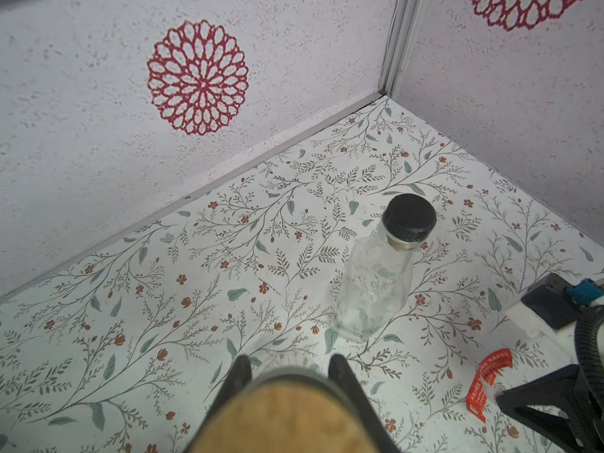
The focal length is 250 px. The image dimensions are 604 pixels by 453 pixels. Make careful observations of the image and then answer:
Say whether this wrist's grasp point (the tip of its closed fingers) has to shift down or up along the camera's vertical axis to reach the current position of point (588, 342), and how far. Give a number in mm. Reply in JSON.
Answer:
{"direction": "down", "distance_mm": 22}

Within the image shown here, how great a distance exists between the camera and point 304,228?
0.453 m

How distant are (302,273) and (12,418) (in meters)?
0.434

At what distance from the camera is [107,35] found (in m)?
0.306

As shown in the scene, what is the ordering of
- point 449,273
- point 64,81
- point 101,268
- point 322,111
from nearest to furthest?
point 64,81, point 449,273, point 101,268, point 322,111

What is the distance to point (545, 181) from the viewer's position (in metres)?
0.505

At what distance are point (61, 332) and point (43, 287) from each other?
0.098 metres

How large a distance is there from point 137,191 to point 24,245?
0.187m

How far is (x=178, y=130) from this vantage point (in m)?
0.439

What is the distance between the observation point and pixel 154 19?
323 millimetres

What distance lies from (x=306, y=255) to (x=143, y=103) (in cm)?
33.8

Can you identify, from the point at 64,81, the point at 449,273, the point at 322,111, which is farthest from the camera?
the point at 322,111

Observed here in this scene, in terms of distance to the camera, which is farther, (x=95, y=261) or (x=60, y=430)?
(x=95, y=261)

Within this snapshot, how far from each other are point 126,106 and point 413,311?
1.675 ft

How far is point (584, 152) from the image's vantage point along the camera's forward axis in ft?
1.446

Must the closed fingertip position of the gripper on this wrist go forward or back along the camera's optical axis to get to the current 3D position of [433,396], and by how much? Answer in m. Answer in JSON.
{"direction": "forward", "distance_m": 0.232}

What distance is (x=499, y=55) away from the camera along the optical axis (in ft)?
1.524

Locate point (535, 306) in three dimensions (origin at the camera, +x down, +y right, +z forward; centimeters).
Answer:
(6.5, 20.2, 22.7)

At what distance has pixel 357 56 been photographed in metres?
0.570

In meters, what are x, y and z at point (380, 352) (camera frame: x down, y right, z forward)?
(0.162, 0.107, 0.353)

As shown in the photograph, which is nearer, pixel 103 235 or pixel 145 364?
pixel 145 364

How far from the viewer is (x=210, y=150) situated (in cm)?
50.1

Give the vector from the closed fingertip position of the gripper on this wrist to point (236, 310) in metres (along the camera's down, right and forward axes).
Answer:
(0.072, -0.099, 0.292)

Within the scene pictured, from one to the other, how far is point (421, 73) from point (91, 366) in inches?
32.13

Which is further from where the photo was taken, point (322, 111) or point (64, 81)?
point (322, 111)

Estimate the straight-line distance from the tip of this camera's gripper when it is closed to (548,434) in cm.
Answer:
30.6

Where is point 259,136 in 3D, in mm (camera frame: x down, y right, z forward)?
(-186, -95, 551)
